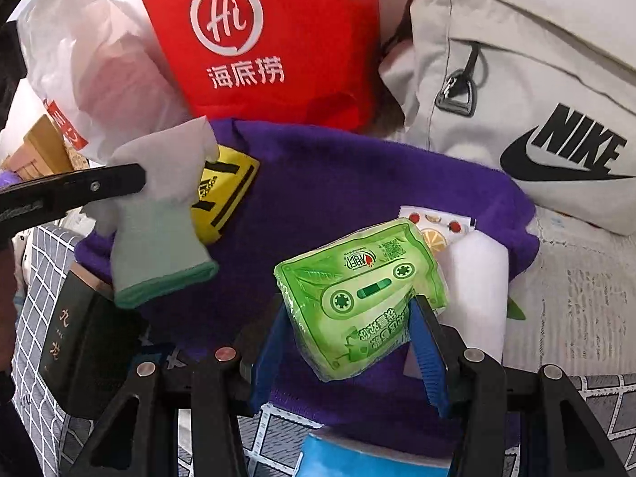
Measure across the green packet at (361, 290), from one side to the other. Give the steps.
Physical size ≈ 5.5 cm
Edges: (340, 239), (387, 353)
Size in the image = √((387 − 340)² + (353 − 239)²) = 123 px
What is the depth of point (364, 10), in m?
0.195
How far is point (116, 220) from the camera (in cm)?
13.8
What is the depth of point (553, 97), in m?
0.152
